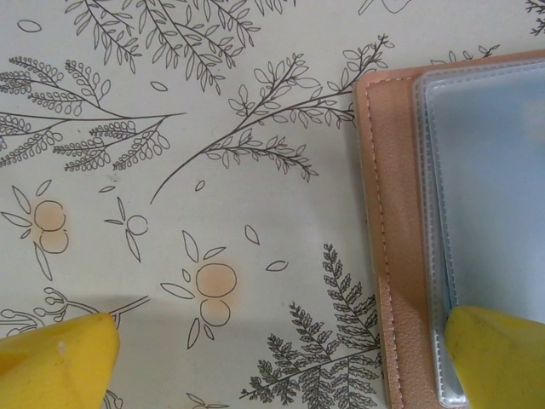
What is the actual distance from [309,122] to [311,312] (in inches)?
2.29

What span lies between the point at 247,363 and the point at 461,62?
112mm

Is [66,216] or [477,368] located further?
[66,216]

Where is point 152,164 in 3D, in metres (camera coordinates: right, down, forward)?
(-0.039, -0.013, 0.104)

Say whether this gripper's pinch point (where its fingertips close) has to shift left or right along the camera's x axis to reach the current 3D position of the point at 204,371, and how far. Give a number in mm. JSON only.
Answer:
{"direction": "left", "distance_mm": 24}

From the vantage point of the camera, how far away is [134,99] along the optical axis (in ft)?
0.34

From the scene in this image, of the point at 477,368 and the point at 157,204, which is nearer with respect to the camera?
the point at 477,368

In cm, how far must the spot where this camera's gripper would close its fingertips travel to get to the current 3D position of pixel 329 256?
2.5

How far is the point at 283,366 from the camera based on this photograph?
0.10 meters

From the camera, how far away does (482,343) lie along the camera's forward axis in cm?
7.9

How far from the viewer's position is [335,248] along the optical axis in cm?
10.1

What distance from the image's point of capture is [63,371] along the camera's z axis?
0.07 meters

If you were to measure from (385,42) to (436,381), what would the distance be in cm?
10.4

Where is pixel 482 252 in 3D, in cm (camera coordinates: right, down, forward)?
(6.0, 1.4, 9.6)

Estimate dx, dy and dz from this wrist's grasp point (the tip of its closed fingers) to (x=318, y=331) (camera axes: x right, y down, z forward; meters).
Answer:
(0.012, 0.004, 0.008)

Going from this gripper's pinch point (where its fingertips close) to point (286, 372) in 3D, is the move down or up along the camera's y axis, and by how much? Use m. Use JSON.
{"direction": "down", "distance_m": 0.018}

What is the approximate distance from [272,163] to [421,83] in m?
0.05

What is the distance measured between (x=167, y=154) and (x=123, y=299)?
48mm

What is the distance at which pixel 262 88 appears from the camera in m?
0.10

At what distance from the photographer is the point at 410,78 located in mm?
96

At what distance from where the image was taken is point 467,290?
0.10m

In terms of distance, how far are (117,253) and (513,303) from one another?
0.12 m

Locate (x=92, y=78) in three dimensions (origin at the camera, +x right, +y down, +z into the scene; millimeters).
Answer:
(-59, -40, 105)

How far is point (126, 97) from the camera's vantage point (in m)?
0.10
